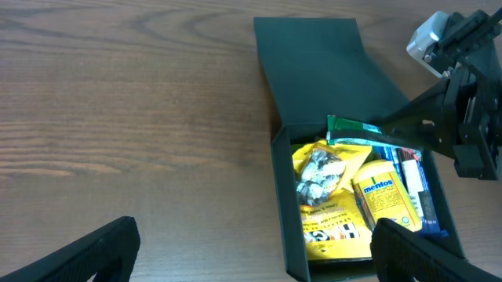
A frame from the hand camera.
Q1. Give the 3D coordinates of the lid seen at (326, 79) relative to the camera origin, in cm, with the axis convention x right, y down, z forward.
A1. 11.2, -9.5, 39.0

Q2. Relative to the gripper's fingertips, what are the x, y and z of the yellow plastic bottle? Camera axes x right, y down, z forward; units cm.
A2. 15.5, 2.3, 21.5

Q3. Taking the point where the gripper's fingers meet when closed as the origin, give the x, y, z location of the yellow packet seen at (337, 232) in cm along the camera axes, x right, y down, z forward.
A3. 10.2, 7.5, 20.9

